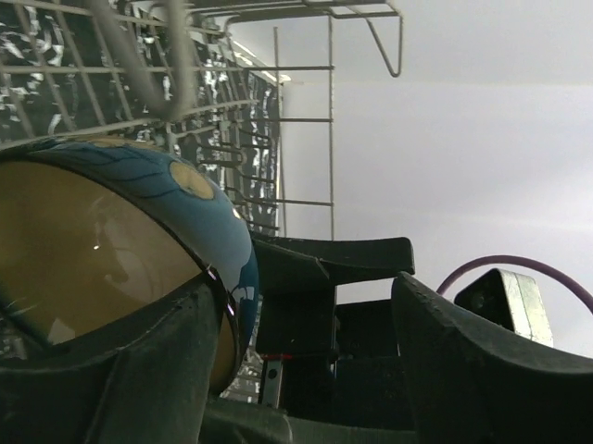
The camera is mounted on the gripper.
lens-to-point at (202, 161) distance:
20.7 inches
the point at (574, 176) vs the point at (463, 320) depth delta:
23.1 inches
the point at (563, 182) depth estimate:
26.9 inches
